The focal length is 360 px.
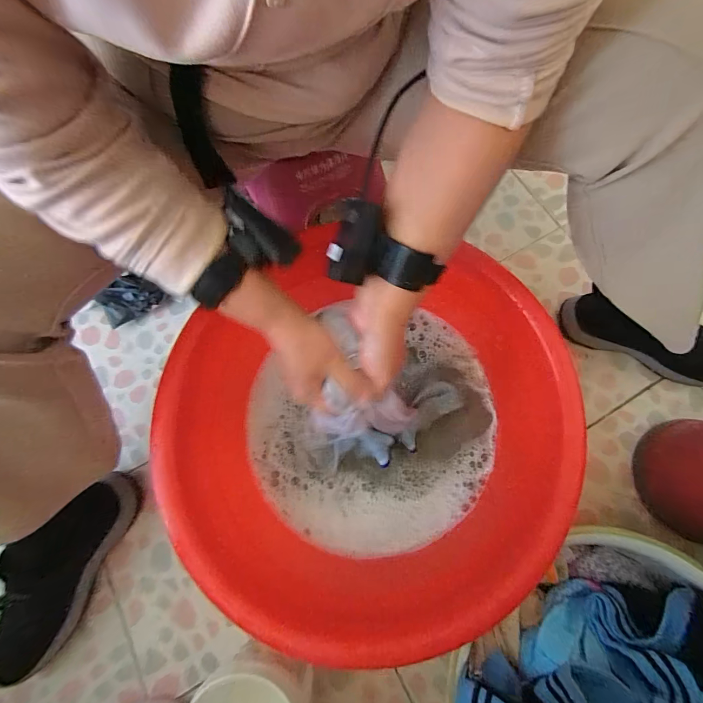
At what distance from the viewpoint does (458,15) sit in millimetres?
200

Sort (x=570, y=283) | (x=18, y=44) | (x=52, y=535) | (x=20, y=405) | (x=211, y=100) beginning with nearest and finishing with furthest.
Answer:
(x=18, y=44)
(x=211, y=100)
(x=20, y=405)
(x=52, y=535)
(x=570, y=283)

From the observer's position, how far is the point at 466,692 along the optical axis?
34.5 cm

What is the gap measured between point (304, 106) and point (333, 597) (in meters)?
0.491

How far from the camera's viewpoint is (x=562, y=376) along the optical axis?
0.383 m

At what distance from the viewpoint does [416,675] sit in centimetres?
44.9

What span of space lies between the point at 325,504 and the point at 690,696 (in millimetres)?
372

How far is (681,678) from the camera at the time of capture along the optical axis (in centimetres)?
28.9

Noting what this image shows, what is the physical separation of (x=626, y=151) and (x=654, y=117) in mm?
26

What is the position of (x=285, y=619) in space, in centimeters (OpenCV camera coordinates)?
(-6.4, 26.6, 37.6)

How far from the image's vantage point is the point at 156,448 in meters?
0.411

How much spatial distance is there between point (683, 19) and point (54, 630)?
824mm

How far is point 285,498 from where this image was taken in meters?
0.488

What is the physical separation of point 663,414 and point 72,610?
81.7 centimetres

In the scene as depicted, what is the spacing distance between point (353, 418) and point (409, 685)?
348mm

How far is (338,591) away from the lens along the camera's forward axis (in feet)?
1.346

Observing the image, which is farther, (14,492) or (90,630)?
(90,630)

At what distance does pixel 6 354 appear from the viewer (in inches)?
12.46

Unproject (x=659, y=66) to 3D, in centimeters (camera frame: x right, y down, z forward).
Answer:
(21.3, -19.7, 22.5)

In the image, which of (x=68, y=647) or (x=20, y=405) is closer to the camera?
(x=20, y=405)

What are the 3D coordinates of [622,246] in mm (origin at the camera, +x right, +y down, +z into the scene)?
(283, -109, 350)

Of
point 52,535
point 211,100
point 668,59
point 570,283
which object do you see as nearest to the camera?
point 668,59

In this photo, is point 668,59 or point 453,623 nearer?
point 668,59
